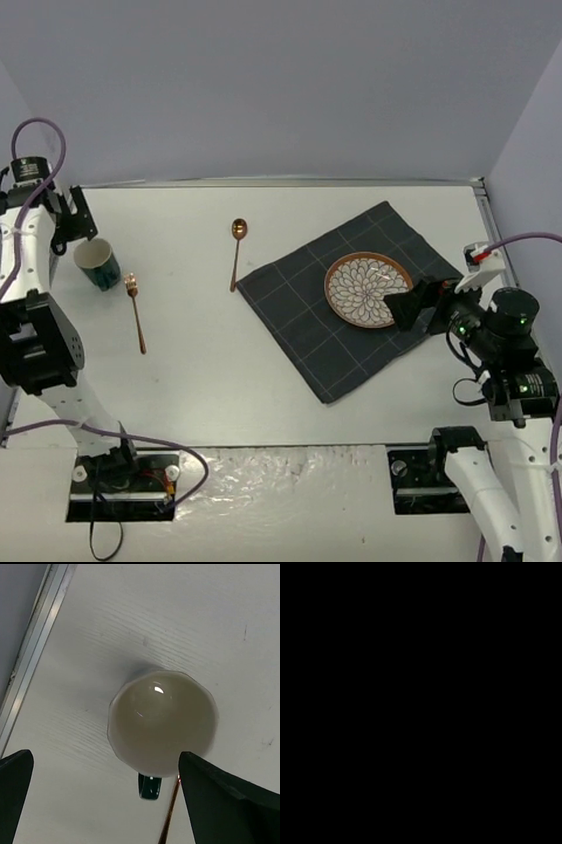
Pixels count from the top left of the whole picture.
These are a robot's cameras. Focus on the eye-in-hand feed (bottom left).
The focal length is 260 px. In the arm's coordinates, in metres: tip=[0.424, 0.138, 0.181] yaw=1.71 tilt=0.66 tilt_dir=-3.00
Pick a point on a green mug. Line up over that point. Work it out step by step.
Green mug: at (163, 722)
Where the gripper would land: (108, 734)
Error right in the image ≈ 0.042 m
Error up in the image ≈ 0.009 m
Image right, in the arm's axes = (cos(yaw), sin(yaw)) = (cos(1.71), sin(1.71)) = (-0.139, 0.990)
Image up, in the arm's axes = (-sin(yaw), cos(yaw)) = (-0.990, -0.139)
Move = error right · image right + error up · image up = 0.042 · (-0.139, 0.990) + 0.009 · (-0.990, -0.139) = (-0.015, 0.040) m
Goal = tip + move = (0.424, 0.138) + (-0.015, 0.040) = (0.409, 0.178) m
Distance to move = √((-0.015)² + 0.040²) = 0.043 m
Already lined up (within 0.02 m)? 0.043 ≥ 0.02, so no
